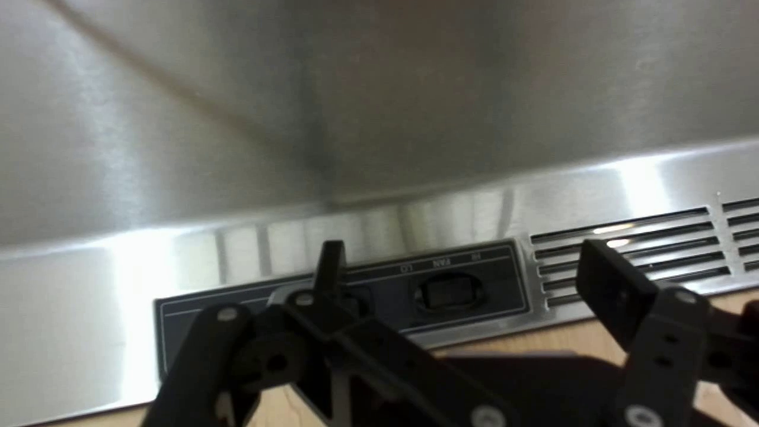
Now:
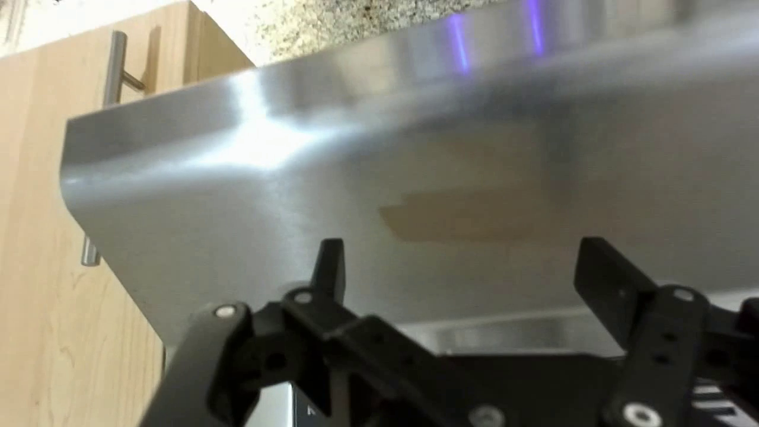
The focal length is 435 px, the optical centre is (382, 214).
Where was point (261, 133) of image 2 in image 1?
out of view
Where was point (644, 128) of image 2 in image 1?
out of view
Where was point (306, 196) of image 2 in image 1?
out of view
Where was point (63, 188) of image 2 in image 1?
out of view
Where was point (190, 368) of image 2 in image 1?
on the gripper
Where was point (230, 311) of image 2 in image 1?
on the gripper
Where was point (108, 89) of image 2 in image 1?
out of view
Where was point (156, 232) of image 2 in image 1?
out of view
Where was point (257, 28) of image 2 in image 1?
out of view
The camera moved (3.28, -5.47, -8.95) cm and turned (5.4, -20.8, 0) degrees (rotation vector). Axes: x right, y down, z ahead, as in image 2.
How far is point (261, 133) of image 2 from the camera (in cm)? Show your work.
Same point in image 1: out of view, so can't triangulate
Depth ~ 15.9 cm
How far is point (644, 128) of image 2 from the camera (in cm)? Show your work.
Same point in image 1: out of view, so can't triangulate
Depth ~ 14.4 cm
